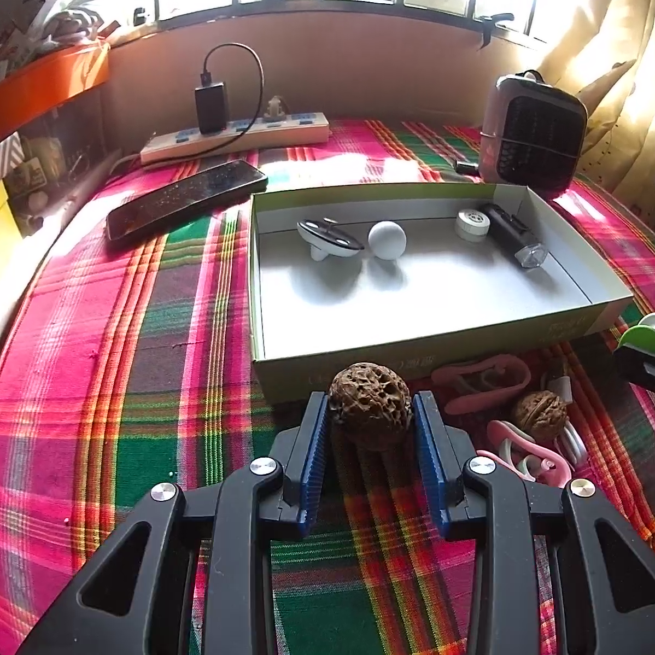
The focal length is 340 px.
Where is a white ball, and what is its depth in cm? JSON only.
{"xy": [386, 239], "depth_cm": 21.8}
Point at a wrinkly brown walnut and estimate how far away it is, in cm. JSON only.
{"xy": [368, 399], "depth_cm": 10.6}
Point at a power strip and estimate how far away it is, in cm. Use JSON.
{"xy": [308, 128], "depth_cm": 37.3}
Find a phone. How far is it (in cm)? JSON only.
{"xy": [180, 202], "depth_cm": 25.7}
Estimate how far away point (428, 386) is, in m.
0.17
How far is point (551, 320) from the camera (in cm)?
16.2
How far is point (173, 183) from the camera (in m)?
0.28
